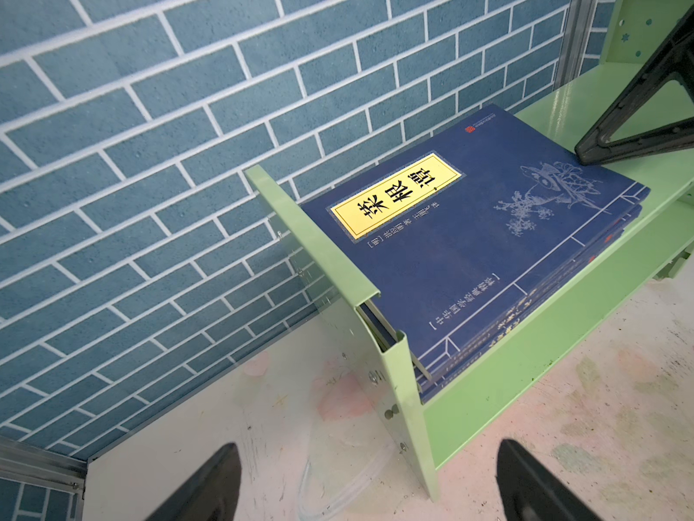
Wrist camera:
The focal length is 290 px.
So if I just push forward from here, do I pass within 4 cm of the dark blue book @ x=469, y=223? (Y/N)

N.

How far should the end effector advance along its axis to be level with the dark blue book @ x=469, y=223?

4.5 in.

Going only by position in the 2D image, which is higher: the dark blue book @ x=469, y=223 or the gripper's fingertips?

The dark blue book @ x=469, y=223.

